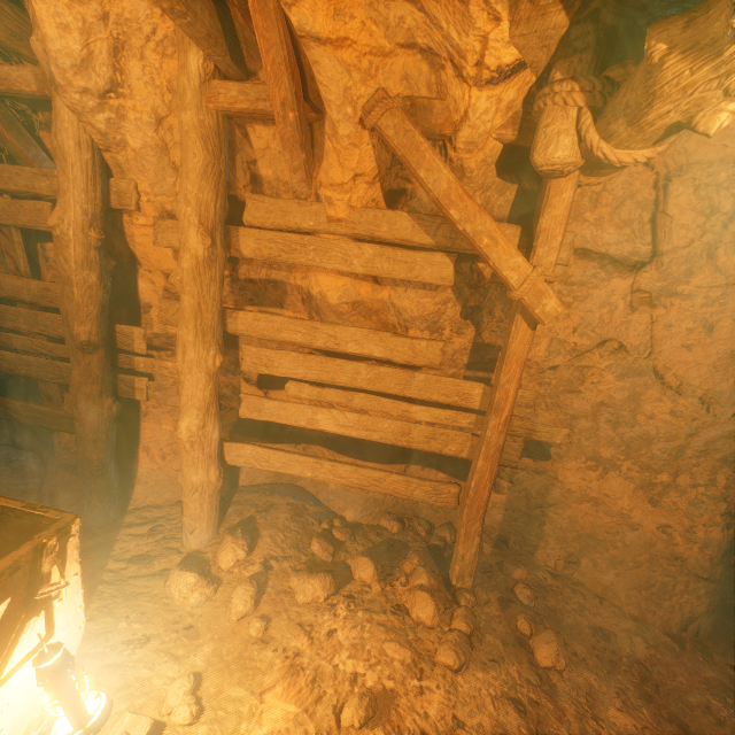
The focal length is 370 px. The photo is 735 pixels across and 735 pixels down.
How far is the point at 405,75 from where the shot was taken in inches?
96.0

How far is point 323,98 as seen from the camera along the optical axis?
2.45 meters

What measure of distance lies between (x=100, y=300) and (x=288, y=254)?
5.80 ft

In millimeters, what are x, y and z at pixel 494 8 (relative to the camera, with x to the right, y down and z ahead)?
(629, -1778, 1820)

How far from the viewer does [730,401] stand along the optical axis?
10.3 ft

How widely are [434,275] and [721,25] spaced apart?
76.4 inches

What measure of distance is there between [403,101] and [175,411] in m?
3.74

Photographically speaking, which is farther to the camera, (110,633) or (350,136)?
(110,633)

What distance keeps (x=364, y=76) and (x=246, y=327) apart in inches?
82.9

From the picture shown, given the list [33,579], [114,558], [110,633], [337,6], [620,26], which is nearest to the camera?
[33,579]

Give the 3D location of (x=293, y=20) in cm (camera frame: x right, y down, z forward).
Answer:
(-42, -195, 207)

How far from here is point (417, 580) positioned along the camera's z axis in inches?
134

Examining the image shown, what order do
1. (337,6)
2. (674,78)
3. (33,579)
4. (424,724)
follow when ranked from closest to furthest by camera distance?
(674,78), (33,579), (337,6), (424,724)

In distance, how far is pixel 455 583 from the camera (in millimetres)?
3350

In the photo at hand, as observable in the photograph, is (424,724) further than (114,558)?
No

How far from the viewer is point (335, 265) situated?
10.2 ft

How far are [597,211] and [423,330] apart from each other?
171 cm

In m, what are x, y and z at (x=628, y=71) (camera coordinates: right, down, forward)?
(1.37, -1.55, 1.92)

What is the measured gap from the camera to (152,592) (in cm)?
318

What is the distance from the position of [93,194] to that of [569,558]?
18.2 ft

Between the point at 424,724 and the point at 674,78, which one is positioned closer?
the point at 674,78

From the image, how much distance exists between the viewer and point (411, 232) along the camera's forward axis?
2945mm

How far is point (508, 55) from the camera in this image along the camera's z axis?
2055mm
